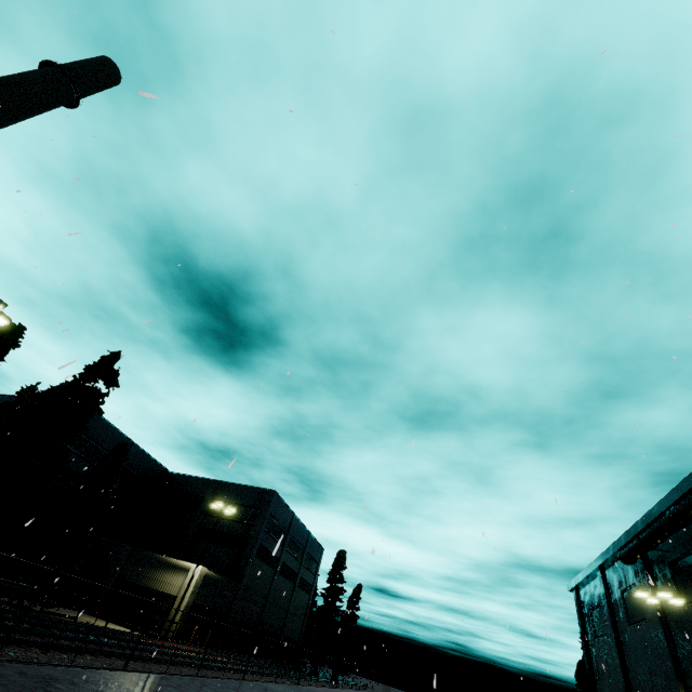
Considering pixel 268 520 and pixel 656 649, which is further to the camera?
pixel 268 520

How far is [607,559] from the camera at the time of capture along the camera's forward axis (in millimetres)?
33438

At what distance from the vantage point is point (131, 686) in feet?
34.8

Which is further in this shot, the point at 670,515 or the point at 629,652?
the point at 629,652

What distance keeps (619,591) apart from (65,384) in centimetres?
4970

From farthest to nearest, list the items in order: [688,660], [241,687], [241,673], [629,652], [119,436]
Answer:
1. [119,436]
2. [629,652]
3. [688,660]
4. [241,673]
5. [241,687]

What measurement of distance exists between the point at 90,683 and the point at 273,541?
1437 inches

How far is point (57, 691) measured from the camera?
8070 mm

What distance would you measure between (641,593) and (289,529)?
3719 centimetres

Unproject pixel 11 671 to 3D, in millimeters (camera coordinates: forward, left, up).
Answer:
(8383, 8108, -7898)

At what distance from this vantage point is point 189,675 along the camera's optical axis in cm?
1590

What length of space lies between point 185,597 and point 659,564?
37.8 metres

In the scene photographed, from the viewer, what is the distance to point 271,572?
42719 mm

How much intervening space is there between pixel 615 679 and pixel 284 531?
121 ft

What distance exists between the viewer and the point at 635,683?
29.5 metres

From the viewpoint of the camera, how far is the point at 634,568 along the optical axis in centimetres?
3028

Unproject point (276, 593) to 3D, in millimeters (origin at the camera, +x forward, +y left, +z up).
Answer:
(43938, 8856, -31374)

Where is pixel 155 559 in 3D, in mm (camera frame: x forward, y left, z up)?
(31734, 17503, -19586)

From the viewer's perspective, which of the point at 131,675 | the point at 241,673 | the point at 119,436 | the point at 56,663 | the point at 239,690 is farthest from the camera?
the point at 119,436

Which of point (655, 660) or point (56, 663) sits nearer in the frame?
point (56, 663)

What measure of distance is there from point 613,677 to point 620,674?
11.6 ft

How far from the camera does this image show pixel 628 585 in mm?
31094

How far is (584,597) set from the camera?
41156 millimetres
